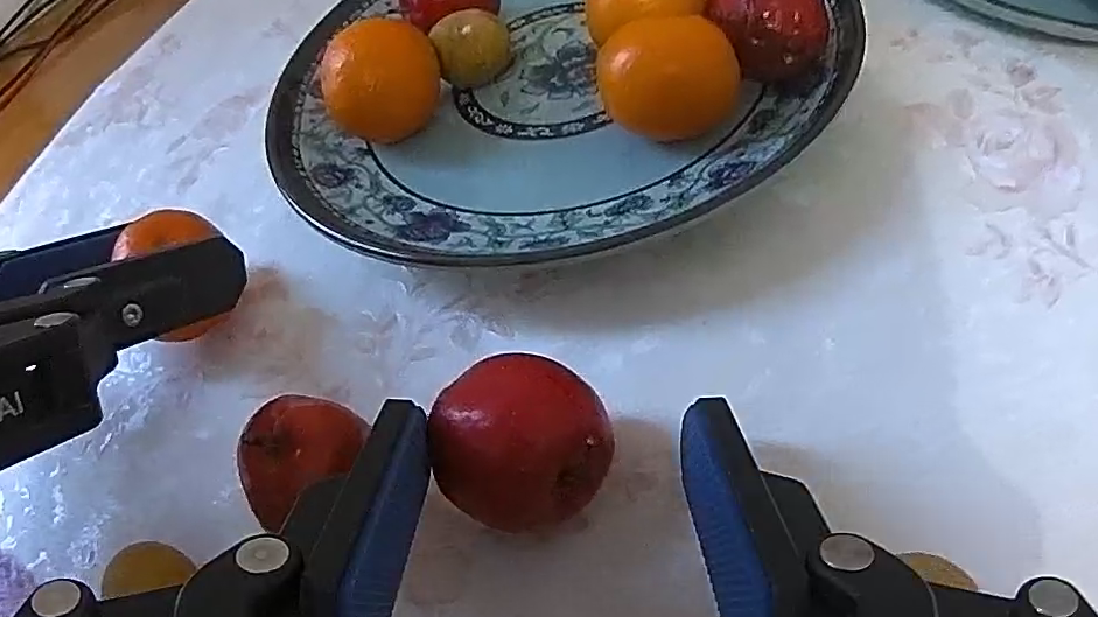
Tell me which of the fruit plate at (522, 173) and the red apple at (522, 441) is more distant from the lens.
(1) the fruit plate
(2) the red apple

1

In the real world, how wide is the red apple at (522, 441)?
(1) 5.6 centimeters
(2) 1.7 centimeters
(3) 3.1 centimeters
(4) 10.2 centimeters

3

